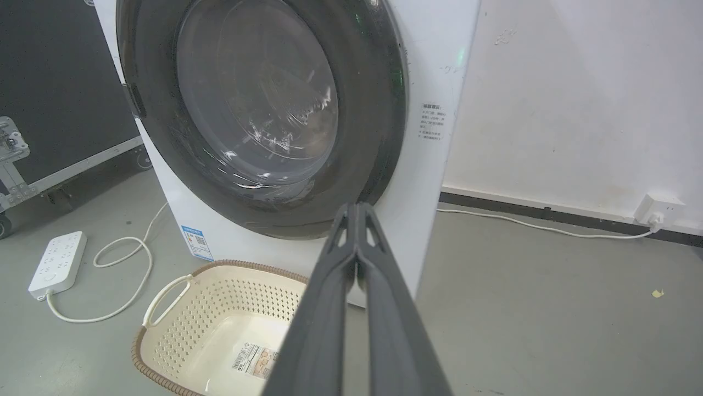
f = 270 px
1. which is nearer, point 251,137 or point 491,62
In the depth comparison of point 251,137 and point 491,62, the closer one is point 251,137.
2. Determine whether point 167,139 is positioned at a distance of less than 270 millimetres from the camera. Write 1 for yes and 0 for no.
0
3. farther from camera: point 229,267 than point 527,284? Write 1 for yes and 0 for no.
0
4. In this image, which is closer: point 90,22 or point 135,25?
Of point 90,22 and point 135,25, the one in front from the camera's view is point 135,25.
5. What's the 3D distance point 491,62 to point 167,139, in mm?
The vector from point 491,62 to point 167,139 has a length of 837 millimetres.
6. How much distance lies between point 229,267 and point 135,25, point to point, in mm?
Measured point to point, point 229,267 and point 135,25 are 459 millimetres apart.
